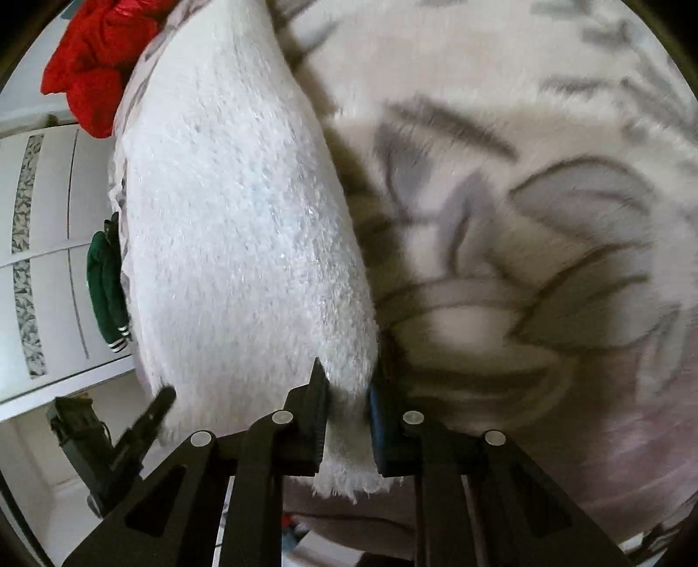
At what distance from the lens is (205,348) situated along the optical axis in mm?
144

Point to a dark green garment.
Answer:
(107, 288)

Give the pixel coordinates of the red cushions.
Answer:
[94,57]

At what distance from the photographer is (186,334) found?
0.497 ft

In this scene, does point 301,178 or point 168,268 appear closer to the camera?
point 301,178

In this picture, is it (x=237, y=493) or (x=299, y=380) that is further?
(x=299, y=380)

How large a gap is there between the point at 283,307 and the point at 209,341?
6.6 cm

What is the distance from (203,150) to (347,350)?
0.390 ft

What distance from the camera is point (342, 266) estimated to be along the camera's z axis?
0.09 metres

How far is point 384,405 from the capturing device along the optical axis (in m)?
0.08

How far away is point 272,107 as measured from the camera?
3.28 inches

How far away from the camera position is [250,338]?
12.4 centimetres

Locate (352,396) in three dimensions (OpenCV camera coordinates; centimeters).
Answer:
(0.1, 3.3, 9.2)

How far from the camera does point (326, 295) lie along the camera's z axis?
0.302 ft

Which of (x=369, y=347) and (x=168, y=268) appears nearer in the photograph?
(x=369, y=347)

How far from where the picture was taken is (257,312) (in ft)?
0.38

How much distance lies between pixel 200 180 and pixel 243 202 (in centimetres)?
3.9

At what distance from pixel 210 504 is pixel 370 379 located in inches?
2.58

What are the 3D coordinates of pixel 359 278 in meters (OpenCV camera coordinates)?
(0.004, -0.008, 0.094)
